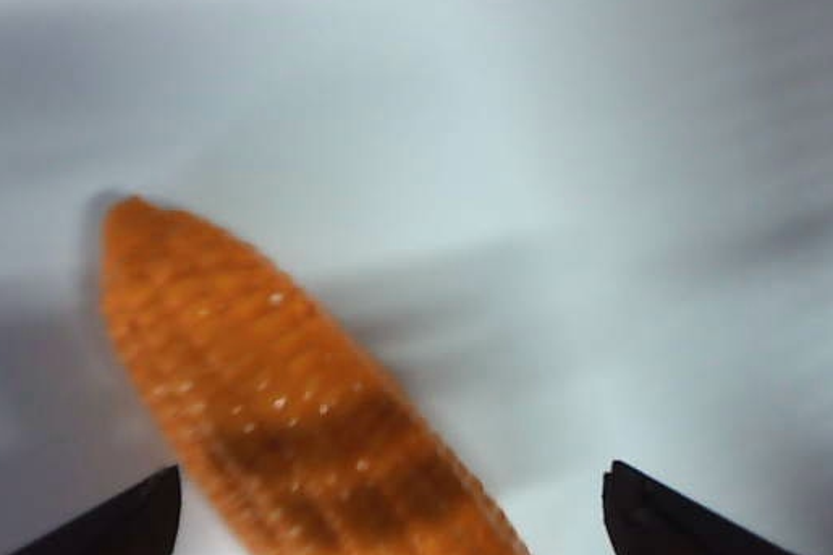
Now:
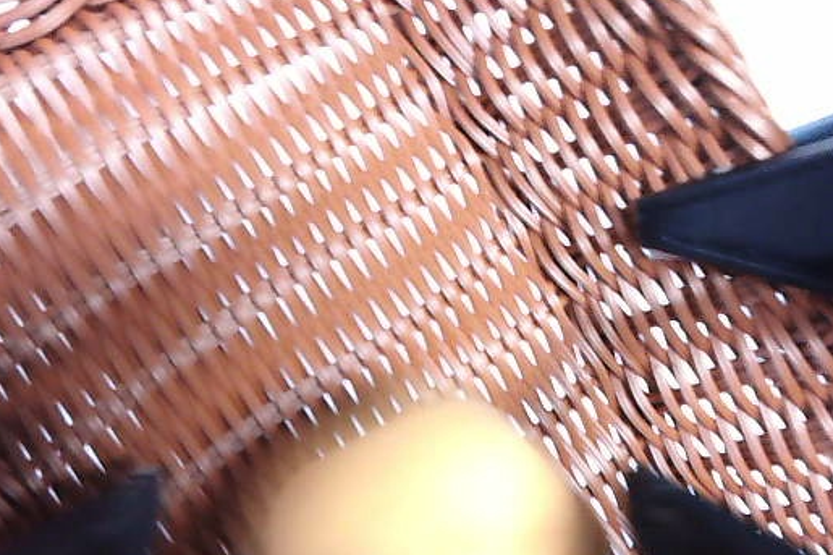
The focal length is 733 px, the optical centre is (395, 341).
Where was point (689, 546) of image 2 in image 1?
on the gripper
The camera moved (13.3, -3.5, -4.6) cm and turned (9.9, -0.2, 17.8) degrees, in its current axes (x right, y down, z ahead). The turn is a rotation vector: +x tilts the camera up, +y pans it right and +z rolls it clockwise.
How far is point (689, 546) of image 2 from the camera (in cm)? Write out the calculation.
In image 1: it moves with the camera, so can't triangulate
Depth ≈ 11.0 cm
